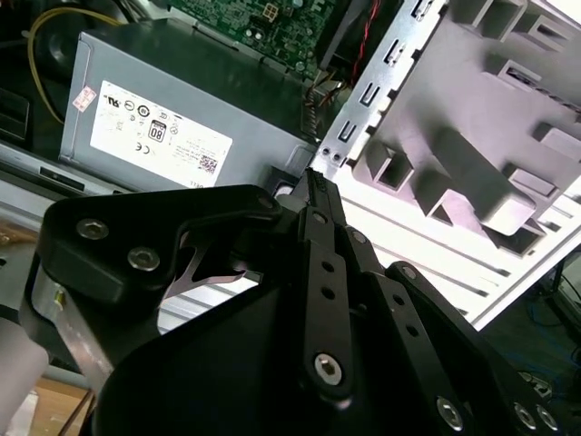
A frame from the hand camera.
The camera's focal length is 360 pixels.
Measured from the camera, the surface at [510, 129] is 35.2 centimetres away.
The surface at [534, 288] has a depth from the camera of 116.6 centimetres.
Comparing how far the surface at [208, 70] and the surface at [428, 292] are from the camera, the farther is the surface at [208, 70].
